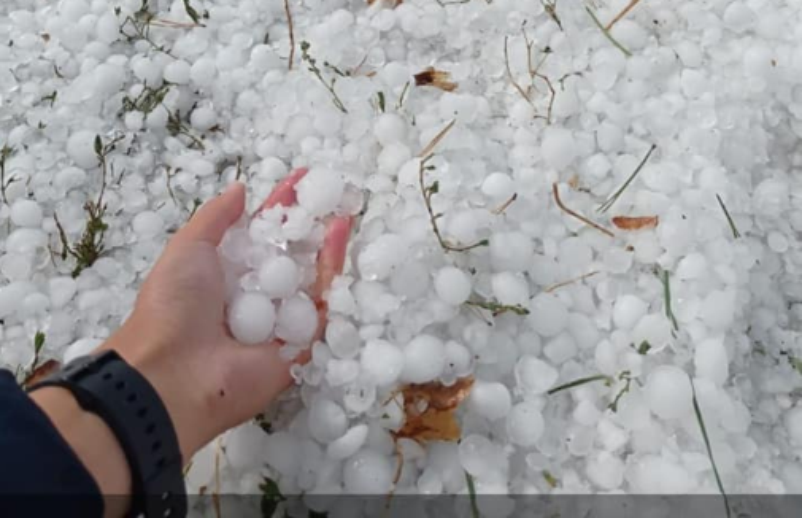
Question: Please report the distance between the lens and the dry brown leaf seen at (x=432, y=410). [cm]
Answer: 69.2 cm

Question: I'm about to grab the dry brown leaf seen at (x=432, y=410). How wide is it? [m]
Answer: 0.036 m

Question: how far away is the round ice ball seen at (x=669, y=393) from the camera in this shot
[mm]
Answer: 685 mm

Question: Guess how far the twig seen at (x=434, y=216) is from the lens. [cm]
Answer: 73.2 cm

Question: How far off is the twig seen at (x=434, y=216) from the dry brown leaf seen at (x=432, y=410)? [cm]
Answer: 11.0 cm

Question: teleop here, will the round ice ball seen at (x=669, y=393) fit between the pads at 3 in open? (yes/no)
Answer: yes

